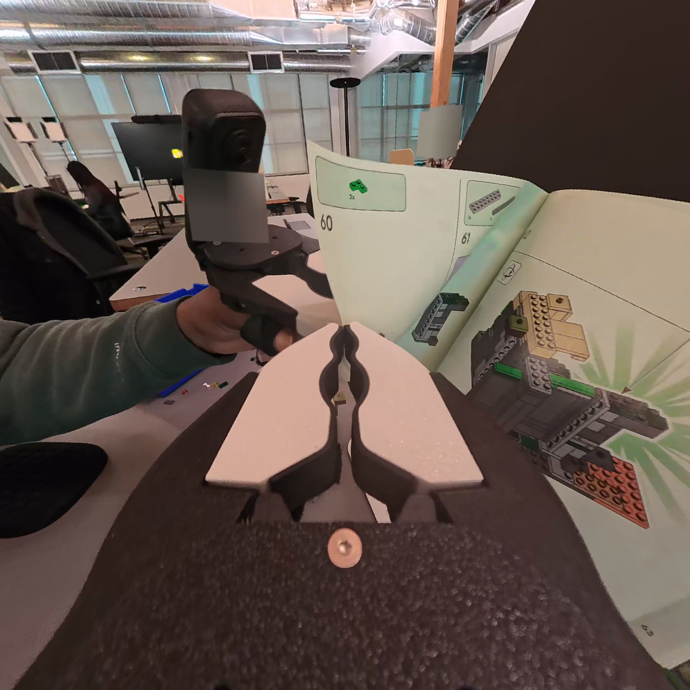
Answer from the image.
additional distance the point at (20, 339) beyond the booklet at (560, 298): 130 mm
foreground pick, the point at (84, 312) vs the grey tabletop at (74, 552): The grey tabletop at (74, 552)
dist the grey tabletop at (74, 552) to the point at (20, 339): 246 mm
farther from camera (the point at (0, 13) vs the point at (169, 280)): The point at (0, 13)
